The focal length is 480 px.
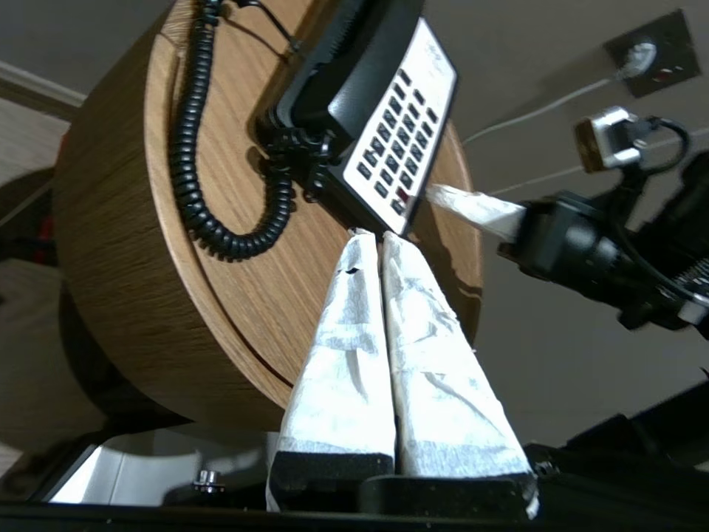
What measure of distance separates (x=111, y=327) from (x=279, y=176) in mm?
173

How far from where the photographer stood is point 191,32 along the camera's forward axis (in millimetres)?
308

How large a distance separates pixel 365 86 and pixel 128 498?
1.912 ft

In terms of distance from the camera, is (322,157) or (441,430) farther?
(322,157)

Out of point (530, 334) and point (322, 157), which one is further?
point (530, 334)

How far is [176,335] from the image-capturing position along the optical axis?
304 mm

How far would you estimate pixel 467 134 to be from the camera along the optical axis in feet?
2.965

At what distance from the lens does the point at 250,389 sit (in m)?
0.302

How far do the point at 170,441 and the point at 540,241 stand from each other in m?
0.565

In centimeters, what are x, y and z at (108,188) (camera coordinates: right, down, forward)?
(-16.1, -5.0, 30.5)

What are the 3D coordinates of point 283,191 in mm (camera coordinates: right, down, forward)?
(-50, -51, 333)

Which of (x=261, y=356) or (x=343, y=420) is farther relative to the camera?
(x=261, y=356)

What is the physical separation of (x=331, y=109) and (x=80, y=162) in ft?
0.616

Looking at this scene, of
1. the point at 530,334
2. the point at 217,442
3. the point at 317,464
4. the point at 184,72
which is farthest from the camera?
the point at 530,334

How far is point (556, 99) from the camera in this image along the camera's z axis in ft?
2.661

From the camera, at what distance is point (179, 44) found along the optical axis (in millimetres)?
300

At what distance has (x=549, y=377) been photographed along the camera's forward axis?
1031 millimetres

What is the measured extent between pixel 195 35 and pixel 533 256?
0.278 m

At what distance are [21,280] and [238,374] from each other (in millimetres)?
788

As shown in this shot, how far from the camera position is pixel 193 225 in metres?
0.278

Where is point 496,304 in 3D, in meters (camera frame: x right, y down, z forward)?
(0.338, 0.094, 1.155)

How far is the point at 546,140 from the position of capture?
94.9 centimetres

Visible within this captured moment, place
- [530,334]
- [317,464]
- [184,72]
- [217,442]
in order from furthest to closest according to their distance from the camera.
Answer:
[530,334] > [217,442] > [184,72] > [317,464]
